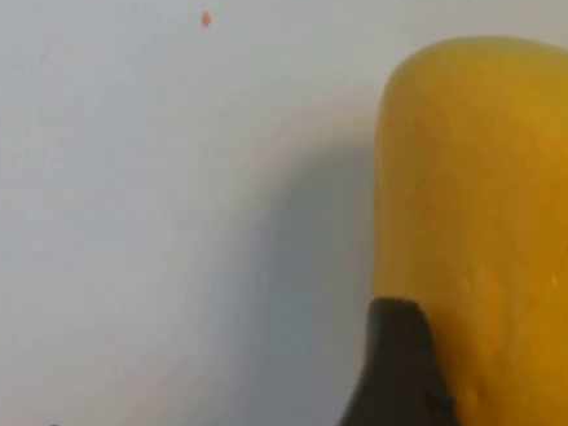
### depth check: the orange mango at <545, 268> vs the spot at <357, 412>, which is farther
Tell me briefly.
Probably the orange mango at <545, 268>.

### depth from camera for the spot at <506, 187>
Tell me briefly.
I'd estimate 11.0 centimetres.

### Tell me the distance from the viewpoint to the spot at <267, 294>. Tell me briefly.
The depth is 16.8 centimetres.

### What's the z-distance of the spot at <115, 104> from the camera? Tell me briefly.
17.7 centimetres, roughly.

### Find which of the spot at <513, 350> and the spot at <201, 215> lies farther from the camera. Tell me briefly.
That would be the spot at <201, 215>.

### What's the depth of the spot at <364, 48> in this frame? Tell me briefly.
The spot at <364, 48> sits about 17.1 centimetres away.

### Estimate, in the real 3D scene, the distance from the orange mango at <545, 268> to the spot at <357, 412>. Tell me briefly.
Looks like 3.9 centimetres.

